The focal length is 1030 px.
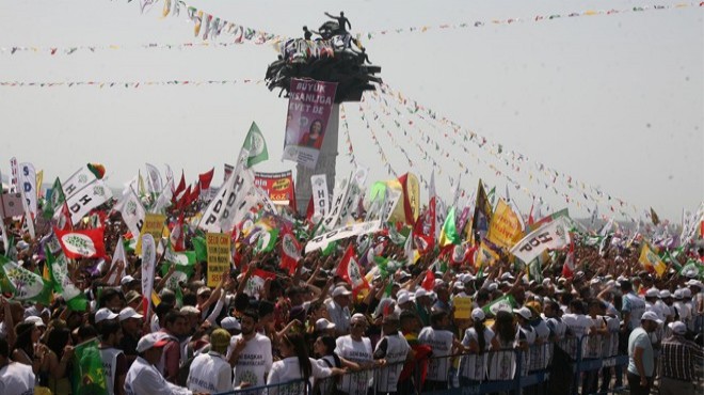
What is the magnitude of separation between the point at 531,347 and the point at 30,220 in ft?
24.0

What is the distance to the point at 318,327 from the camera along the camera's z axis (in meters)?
9.19

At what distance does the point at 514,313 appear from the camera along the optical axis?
11.5 metres

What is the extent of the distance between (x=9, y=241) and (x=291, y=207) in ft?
46.3

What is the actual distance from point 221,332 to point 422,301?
4.26 m

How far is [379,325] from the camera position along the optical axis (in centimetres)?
1015

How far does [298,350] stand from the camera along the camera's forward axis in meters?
8.07

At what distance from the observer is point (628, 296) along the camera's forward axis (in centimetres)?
1420

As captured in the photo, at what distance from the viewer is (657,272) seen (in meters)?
21.5

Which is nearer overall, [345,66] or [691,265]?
[691,265]

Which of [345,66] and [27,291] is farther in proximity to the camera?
[345,66]

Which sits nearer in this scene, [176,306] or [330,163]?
[176,306]

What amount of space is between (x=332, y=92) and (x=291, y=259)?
57.3 ft

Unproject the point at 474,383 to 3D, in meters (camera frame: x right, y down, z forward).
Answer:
(1.27, 1.93, 10.72)

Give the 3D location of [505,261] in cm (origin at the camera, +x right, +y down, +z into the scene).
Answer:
(273, 113, 1845)

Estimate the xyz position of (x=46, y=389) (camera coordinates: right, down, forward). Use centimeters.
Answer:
(-200, 125, 676)

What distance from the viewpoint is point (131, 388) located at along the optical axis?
277 inches

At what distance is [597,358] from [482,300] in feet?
6.04

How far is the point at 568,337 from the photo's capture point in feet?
40.3

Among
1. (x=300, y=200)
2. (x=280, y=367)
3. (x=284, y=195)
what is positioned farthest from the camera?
(x=300, y=200)

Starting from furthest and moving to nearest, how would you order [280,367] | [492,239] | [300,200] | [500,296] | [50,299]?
[300,200] → [492,239] → [500,296] → [50,299] → [280,367]

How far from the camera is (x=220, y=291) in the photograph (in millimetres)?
10070

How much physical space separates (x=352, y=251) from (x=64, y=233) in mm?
3668
